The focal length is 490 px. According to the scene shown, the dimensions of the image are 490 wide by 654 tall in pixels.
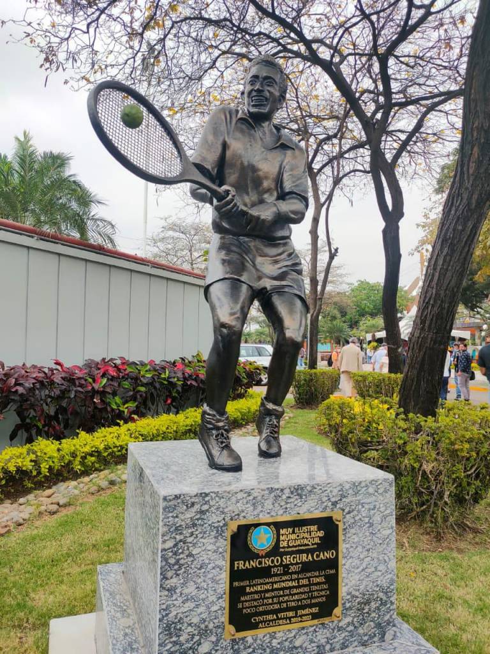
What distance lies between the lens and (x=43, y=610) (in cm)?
282

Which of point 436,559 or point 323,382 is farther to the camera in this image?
point 323,382

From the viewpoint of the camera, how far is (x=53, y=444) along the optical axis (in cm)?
495

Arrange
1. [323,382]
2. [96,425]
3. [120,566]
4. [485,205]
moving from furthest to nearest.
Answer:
[323,382] → [96,425] → [485,205] → [120,566]

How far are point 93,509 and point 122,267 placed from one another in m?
3.70

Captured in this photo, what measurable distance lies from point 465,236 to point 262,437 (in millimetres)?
2851

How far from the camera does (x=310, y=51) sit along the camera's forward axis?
25.8ft

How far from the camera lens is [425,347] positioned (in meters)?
4.37

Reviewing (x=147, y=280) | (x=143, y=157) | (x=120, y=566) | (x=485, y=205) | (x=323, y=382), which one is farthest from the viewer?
(x=323, y=382)

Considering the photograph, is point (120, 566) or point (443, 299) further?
point (443, 299)

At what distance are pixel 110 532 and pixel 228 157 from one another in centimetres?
297

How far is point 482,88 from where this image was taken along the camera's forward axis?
13.4 ft

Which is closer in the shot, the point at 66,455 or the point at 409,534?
the point at 409,534

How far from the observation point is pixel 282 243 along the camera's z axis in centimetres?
260

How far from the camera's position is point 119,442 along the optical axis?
5.32 metres

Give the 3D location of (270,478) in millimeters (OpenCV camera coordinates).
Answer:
(106, 617, 2006)

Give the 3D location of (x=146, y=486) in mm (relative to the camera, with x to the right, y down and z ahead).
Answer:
(-407, 657, 2023)

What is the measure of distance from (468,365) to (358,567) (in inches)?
432

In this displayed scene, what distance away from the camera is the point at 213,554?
1.81 m

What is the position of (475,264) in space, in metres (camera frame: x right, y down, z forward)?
(8.62, -2.33, 18.38)

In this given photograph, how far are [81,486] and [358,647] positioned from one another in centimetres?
348

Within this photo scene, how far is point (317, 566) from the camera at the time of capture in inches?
75.4

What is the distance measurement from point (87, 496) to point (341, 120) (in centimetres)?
964
